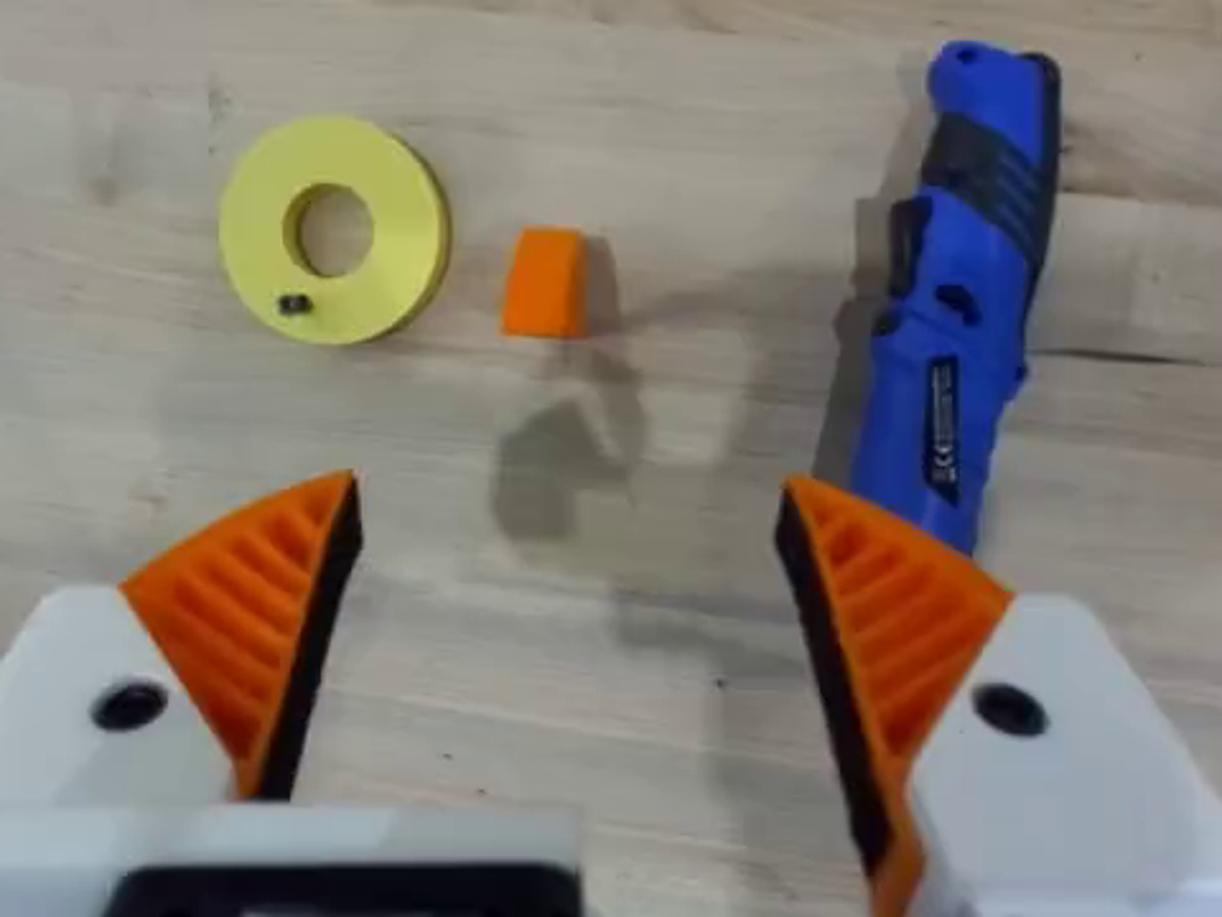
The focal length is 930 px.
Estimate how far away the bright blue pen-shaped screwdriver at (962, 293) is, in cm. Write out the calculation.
True size ≈ 5.0 cm
Opposite edges: (888, 273), (1030, 311)
Apparent size = √((1030 − 888)² + (311 − 273)²) = 147 px
Depth = focal length × true size ÷ apparent size = 930 × 5.0 ÷ 147 = 31.6 cm
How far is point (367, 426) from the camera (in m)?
0.39
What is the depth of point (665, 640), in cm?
38.5
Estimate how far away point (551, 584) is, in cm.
38.7
